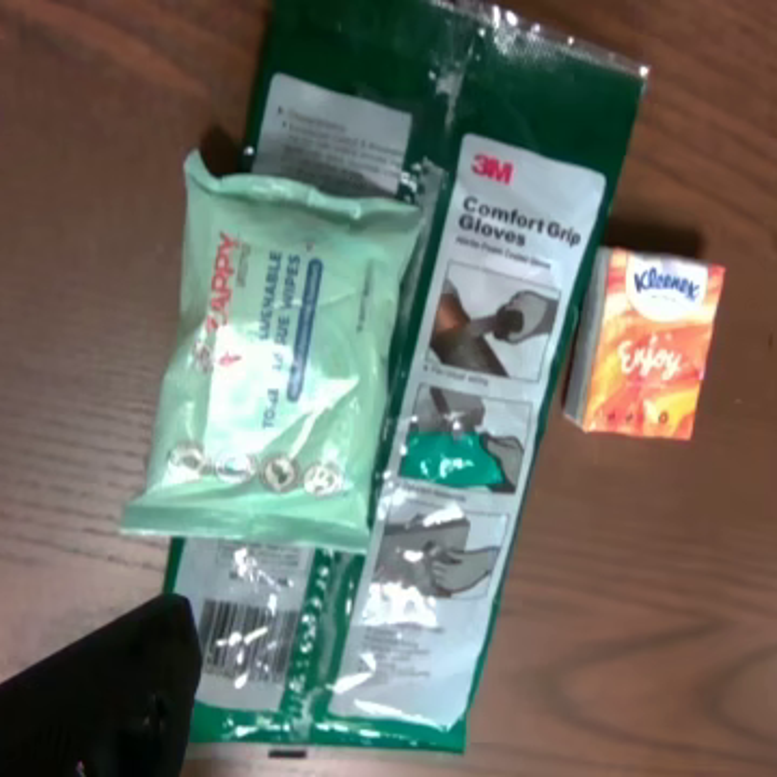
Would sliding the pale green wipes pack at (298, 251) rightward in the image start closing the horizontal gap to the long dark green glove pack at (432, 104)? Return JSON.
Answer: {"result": "yes"}
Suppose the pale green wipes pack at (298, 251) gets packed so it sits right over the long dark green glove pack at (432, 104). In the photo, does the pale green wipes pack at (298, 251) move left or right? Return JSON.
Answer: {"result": "right"}
